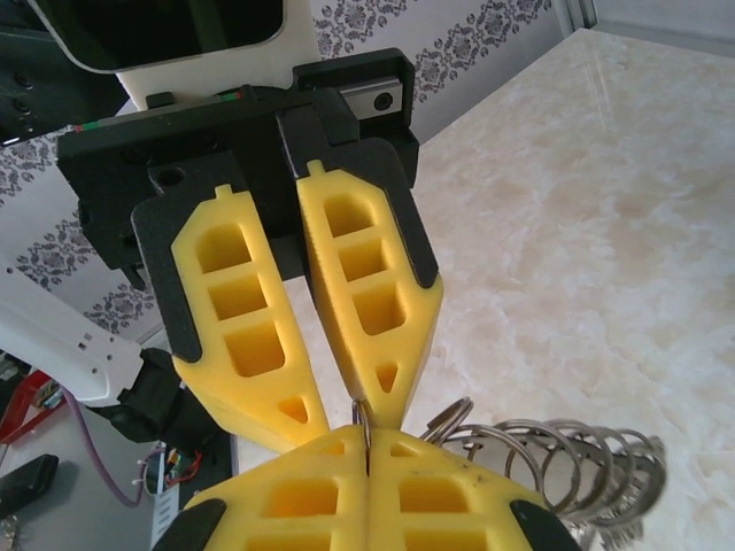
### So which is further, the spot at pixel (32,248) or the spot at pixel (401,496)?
The spot at pixel (32,248).

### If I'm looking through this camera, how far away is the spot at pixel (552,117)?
59.1 centimetres.

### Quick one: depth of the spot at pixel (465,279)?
49.9 centimetres.

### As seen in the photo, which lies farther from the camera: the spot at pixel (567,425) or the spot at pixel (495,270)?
The spot at pixel (495,270).

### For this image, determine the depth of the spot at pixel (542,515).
6.0 centimetres.

